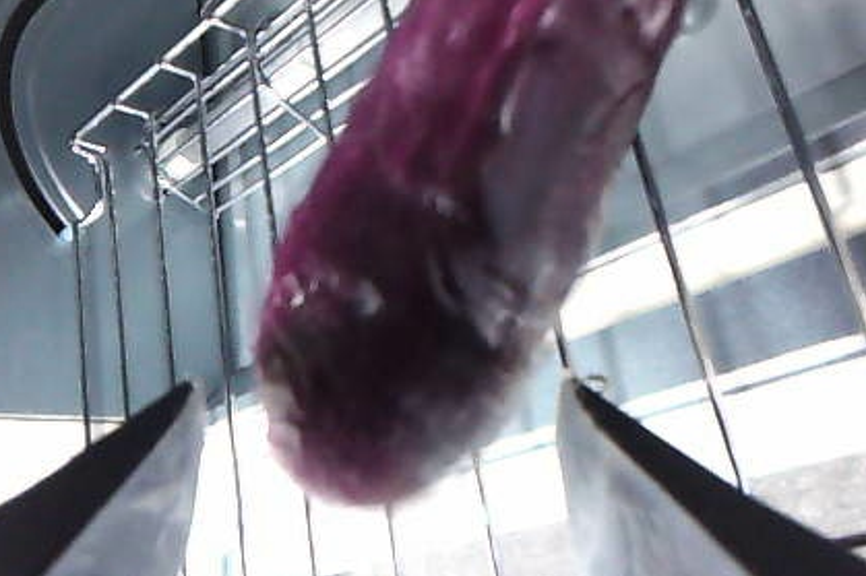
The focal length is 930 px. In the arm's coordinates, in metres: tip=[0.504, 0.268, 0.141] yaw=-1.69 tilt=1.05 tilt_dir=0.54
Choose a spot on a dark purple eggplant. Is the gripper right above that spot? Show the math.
Dark purple eggplant: at (439, 238)
Where the gripper would land: (387, 403)
Error right in the picture ~ 0.016 m
Error up in the picture ~ 0.019 m
Picture right, in the arm's axes = (cos(yaw), sin(yaw)) = (cos(-1.69), sin(-1.69)) = (-0.119, -0.993)
Picture up, in the arm's axes = (-sin(yaw), cos(yaw)) = (0.993, -0.119)
Move = error right * picture right + error up * picture up = 0.016 * (-0.119, -0.993) + 0.019 * (0.993, -0.119) = (0.017, -0.018) m
New position = tip + move = (0.504, 0.268) + (0.017, -0.018) = (0.521, 0.250) m
Distance to move = sqrt(0.017**2 + (-0.018)**2) = 0.025 m
Lined up (within 0.02 m)? 0.025 >= 0.02, so no
